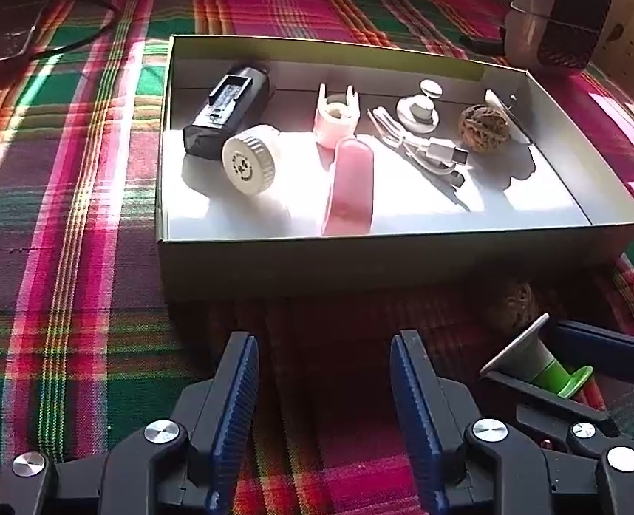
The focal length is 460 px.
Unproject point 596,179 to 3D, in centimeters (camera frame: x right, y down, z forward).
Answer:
(17.0, -4.5, 23.6)

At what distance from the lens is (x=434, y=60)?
0.26 meters

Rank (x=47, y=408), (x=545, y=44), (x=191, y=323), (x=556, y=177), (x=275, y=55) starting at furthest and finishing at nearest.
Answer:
(x=545, y=44), (x=556, y=177), (x=275, y=55), (x=191, y=323), (x=47, y=408)

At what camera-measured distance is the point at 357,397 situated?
154mm

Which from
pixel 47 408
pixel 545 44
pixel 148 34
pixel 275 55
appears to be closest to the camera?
pixel 47 408

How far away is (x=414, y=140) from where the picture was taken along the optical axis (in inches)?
9.40

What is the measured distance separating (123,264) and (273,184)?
0.08m

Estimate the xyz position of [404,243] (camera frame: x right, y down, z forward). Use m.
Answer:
(0.031, -0.005, 0.158)

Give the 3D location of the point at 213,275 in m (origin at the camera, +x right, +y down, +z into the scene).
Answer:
(-0.035, 0.006, 0.150)

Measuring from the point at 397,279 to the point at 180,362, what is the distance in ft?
0.29

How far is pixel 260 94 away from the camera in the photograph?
0.22 metres

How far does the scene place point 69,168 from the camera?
19.5 centimetres

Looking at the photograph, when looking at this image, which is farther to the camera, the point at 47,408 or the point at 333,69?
the point at 333,69

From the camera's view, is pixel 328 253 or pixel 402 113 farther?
pixel 402 113

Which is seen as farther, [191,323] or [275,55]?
[275,55]

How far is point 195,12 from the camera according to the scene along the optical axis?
0.32m

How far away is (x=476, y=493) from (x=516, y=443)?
13mm

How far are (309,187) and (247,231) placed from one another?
0.135 ft

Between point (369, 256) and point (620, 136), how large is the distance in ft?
1.13

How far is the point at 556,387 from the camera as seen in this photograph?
143mm

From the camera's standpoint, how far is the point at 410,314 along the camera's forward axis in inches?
7.08

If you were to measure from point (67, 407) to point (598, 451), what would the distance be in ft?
0.53

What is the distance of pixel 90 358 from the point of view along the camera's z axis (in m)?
0.14
